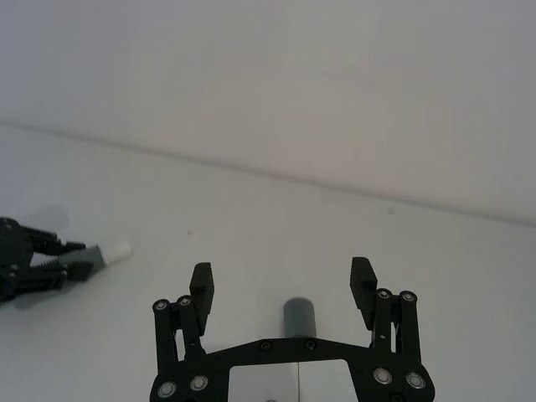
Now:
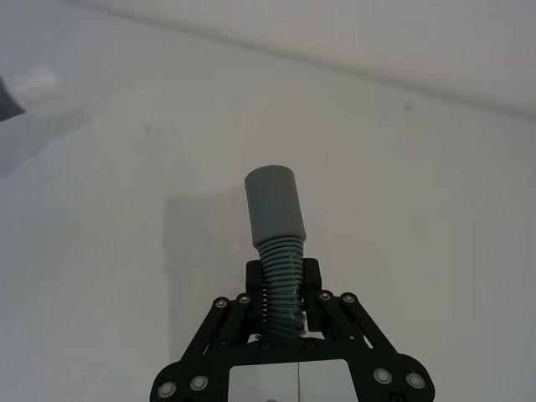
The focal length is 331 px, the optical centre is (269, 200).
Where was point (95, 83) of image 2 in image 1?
[148, 193]
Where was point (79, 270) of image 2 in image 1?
[131, 325]
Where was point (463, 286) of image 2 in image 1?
[446, 342]
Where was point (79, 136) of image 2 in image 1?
[135, 229]
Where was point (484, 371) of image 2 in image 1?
out of view
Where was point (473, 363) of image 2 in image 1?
out of view
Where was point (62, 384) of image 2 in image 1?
out of view
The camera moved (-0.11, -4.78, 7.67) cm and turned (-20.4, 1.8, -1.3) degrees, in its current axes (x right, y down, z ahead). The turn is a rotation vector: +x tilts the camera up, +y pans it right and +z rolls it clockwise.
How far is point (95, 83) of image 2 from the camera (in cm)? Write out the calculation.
Same point in image 1: (148, 193)
Lens distortion: small
Corrected for the turn = (148, 193) rotated by (20.4, -1.8, 1.3) degrees = (128, 65)
Parallax in x = 128 - 95 = 33 px
Pixels from centre = 128 - 269 = -141 px
Depth = (focal length * move right - pixels from centre * move ahead) / parallax = (331 * (-0.11) - (-141) * 7.67) / 33 = (-36.41 - (-1081.47)) / 33 = 1045.06 / 33 = 31.7 cm
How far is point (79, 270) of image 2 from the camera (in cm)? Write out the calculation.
Same point in image 1: (131, 325)
Lens distortion: small
Corrected for the turn = (131, 325) rotated by (20.4, -1.8, 1.3) degrees = (126, 199)
Parallax in y = 199 - 270 = -71 px
Pixels from centre = 199 - 200 = -1 px
Depth = (focal length * move down - pixels from centre * move ahead) / parallax = (331 * (-4.78) - (-1) * 7.67) / (-71) = (-1582.18 - (-7.67)) / (-71) = -1574.51 / (-71) = 22.2 cm
